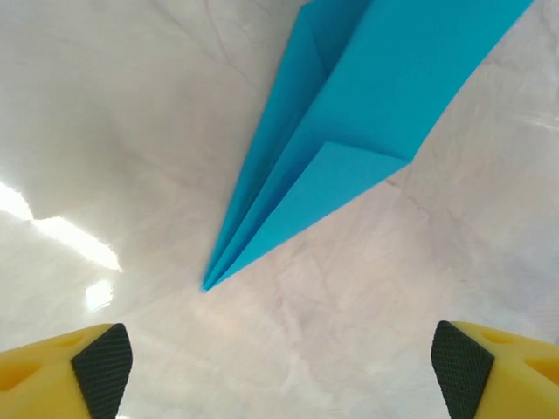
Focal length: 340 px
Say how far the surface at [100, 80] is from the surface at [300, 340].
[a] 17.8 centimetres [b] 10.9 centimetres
a
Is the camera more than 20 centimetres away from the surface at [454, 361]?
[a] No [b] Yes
a
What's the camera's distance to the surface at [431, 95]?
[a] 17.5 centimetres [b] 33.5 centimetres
a
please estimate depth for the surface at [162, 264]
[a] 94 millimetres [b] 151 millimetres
b
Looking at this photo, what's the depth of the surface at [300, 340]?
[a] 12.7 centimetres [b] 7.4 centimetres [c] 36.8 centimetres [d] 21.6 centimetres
d
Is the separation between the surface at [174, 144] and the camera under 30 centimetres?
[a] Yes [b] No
a
